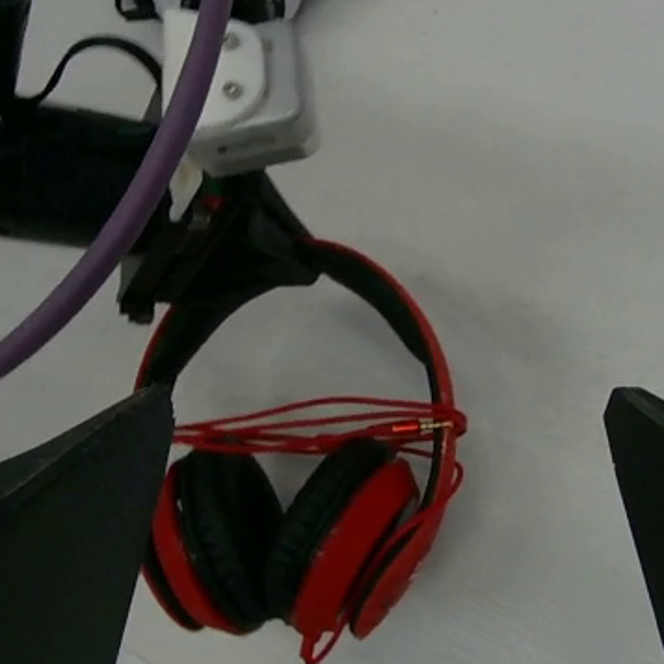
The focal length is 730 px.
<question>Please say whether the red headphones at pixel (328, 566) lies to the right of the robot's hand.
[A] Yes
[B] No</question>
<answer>[B] No</answer>
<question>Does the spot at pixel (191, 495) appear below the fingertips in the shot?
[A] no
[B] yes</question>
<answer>[B] yes</answer>
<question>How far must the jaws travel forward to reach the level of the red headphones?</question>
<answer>0.026 metres</answer>
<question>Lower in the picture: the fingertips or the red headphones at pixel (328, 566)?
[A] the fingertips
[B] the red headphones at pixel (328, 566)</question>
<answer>[B] the red headphones at pixel (328, 566)</answer>
